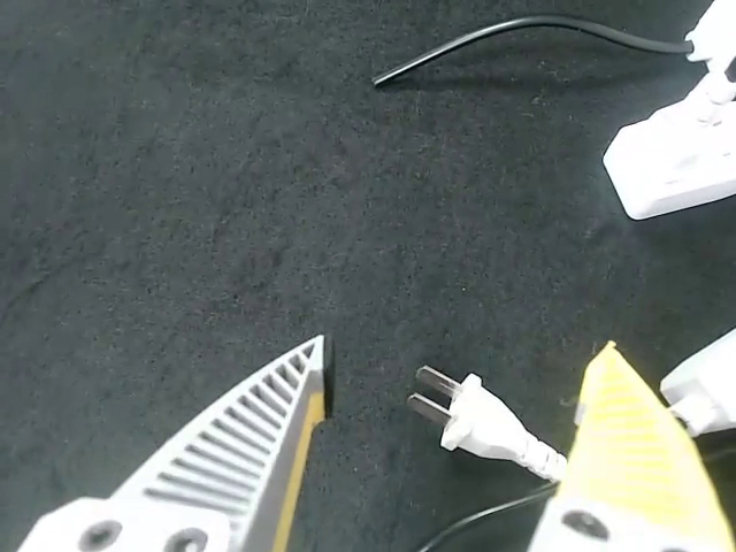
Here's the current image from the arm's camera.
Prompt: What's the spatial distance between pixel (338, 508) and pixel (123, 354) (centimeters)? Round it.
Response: Around 9 cm, point to point.

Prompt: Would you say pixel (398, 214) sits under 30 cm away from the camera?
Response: Yes

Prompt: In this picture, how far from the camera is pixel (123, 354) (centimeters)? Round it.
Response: Depth: 19 cm.

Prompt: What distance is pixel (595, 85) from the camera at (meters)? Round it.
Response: Approximately 0.21 m.

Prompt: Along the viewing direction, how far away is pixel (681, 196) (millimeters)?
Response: It's about 174 mm away.

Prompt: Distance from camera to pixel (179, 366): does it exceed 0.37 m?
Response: No

